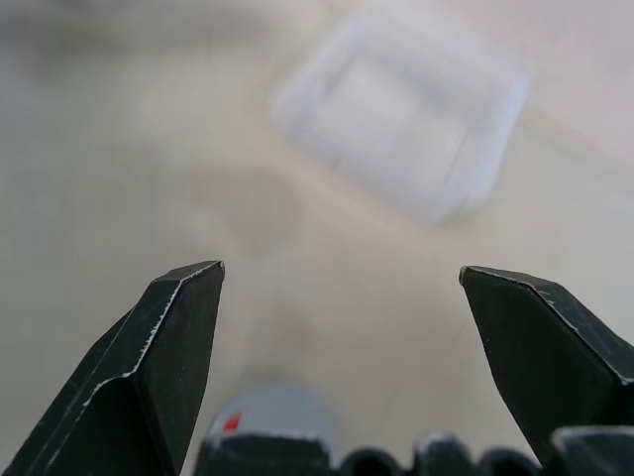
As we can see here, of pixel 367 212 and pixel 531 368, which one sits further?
pixel 367 212

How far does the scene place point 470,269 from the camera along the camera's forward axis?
0.10 m

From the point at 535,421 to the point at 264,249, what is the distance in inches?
5.04

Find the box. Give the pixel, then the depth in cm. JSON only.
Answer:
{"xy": [406, 123], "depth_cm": 24.1}

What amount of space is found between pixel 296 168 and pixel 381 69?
0.11 m

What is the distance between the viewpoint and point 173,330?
69 mm

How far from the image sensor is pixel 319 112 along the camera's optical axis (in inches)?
8.89

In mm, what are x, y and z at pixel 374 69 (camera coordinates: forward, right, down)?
(256, 42, -110)

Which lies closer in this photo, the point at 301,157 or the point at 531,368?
the point at 531,368

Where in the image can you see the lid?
[268,421]

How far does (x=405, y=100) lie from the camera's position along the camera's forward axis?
25.2 centimetres

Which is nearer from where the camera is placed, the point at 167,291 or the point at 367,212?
the point at 167,291

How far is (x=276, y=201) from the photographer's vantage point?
0.639 feet

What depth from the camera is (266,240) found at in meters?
0.18

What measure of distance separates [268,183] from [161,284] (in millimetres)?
128

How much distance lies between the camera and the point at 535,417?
74mm

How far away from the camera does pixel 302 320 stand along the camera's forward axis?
0.17 metres

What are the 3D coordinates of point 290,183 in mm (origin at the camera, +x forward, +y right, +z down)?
(201, -11, -27)
